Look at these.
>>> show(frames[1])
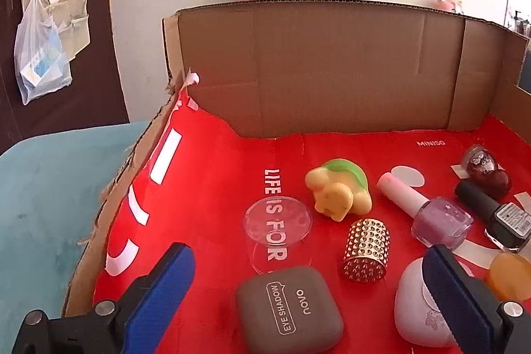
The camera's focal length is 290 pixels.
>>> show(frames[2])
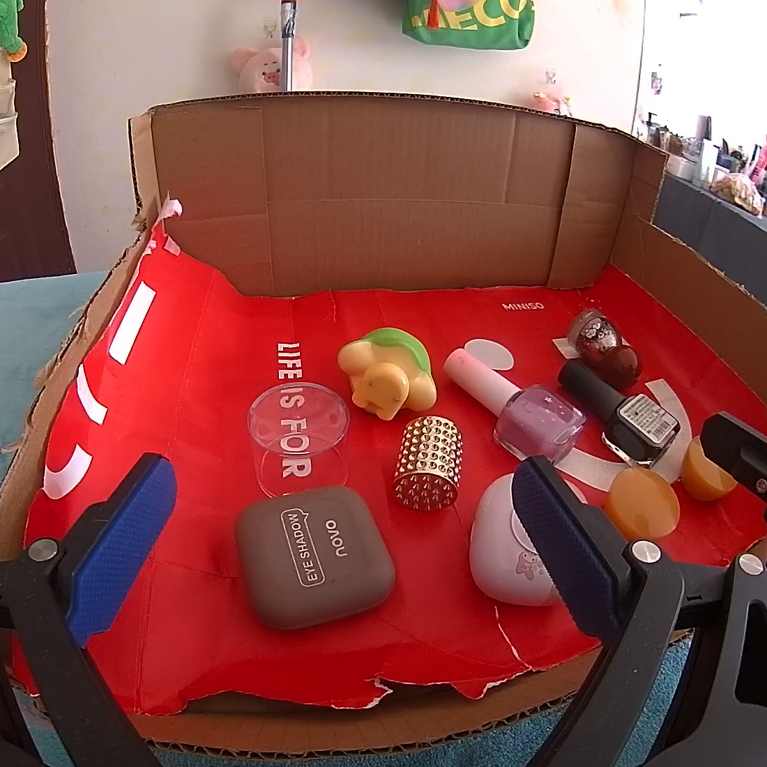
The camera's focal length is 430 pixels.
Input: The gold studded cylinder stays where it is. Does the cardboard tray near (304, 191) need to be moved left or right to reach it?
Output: Right.
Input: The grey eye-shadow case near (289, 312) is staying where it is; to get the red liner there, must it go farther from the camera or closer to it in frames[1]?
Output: Closer.
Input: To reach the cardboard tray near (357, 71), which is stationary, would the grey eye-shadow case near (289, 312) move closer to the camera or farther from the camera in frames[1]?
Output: Farther.
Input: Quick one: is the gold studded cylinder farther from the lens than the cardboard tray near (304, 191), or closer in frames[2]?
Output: Closer.
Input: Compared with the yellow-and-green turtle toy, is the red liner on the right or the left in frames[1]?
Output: Left.
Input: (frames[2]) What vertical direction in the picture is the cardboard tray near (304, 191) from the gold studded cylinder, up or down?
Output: Up.
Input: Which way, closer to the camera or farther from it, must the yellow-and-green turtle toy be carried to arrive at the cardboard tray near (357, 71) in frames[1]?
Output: Farther.
